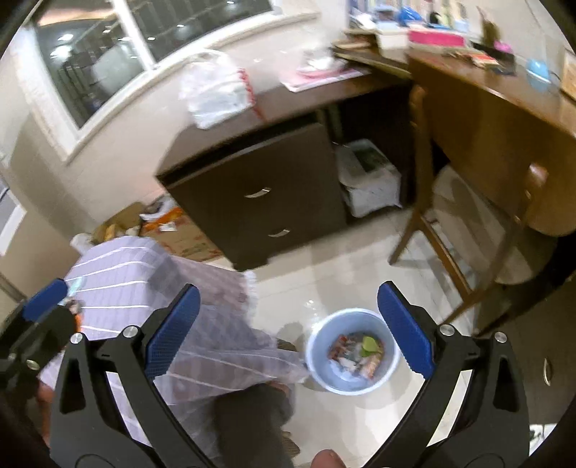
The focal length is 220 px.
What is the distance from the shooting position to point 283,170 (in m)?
0.715

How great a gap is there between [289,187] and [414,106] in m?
0.512

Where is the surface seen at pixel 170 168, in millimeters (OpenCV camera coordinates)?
(-389, -176, 642)

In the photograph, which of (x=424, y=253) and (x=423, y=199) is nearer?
(x=423, y=199)

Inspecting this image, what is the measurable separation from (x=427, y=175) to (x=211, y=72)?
73.2 cm

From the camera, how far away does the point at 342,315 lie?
0.579m

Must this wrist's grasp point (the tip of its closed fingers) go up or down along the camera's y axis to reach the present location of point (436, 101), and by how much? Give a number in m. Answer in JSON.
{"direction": "up", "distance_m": 0.244}

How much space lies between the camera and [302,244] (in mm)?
1076

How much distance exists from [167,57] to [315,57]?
70.2 centimetres

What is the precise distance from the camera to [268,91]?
33.08 inches

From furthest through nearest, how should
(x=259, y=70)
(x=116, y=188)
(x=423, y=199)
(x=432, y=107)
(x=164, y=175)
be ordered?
(x=116, y=188) → (x=259, y=70) → (x=164, y=175) → (x=423, y=199) → (x=432, y=107)

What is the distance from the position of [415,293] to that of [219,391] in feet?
2.663

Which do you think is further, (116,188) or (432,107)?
(116,188)

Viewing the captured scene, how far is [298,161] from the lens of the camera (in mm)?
698

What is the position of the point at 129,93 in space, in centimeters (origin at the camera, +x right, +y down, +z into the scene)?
(-80.5, -64.8, 75.3)

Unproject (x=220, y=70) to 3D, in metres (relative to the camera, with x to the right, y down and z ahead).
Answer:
(-0.238, -0.521, 0.607)

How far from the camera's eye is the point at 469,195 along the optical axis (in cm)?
47.6

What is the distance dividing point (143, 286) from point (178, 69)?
0.945 meters

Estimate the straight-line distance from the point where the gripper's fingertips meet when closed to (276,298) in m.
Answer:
0.876

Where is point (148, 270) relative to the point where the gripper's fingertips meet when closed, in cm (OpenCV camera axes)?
(-21.0, 3.5, 14.8)

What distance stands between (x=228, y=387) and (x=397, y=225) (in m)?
0.986

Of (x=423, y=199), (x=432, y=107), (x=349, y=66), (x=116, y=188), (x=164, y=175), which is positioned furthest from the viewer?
(x=116, y=188)

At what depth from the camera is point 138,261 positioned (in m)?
0.281

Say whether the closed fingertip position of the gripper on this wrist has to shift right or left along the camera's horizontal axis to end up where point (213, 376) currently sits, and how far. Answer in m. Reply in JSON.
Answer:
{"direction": "left", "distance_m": 0.095}

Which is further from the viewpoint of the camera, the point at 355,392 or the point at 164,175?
the point at 164,175

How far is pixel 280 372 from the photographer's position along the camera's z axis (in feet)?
1.107

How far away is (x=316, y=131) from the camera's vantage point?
0.626 m
